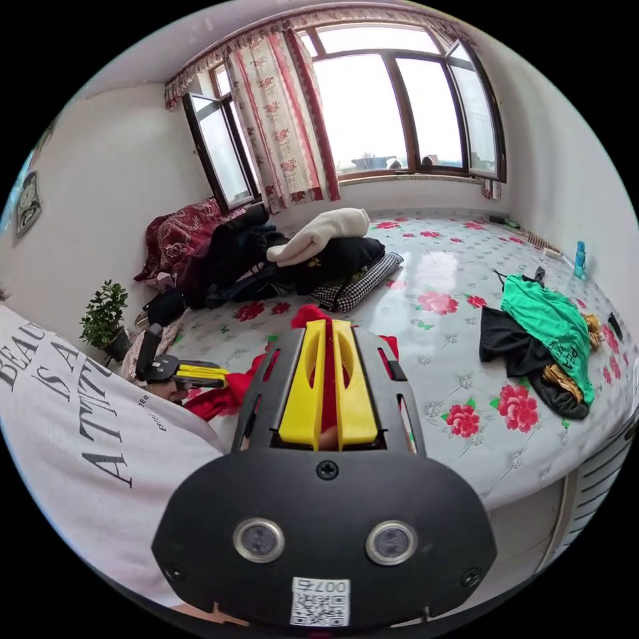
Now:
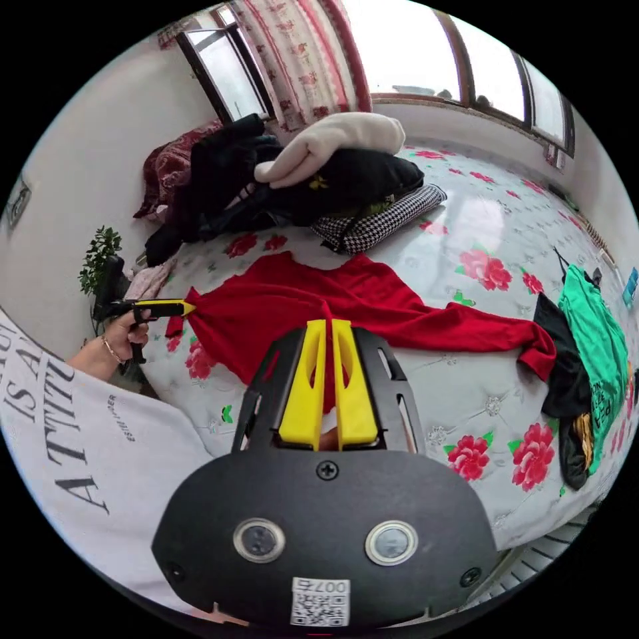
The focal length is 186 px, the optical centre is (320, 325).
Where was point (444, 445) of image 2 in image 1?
[440, 415]
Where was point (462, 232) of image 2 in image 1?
[417, 282]
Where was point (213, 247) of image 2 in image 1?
[221, 313]
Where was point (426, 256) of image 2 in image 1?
[394, 304]
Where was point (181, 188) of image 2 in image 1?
[197, 259]
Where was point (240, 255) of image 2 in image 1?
[251, 319]
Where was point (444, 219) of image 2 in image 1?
[403, 276]
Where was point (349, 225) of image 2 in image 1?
[339, 290]
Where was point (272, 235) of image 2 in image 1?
[277, 302]
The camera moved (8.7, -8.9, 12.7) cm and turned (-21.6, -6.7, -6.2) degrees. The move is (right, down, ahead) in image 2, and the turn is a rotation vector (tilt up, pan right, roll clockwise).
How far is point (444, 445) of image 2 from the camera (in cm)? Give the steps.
Match in image 1: (440, 415)
Lens distortion: too large to triangulate
Depth ~ 20.8 cm
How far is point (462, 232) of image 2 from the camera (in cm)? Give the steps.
Match in image 1: (417, 282)
Lens distortion: too large to triangulate
Depth ~ 38.5 cm
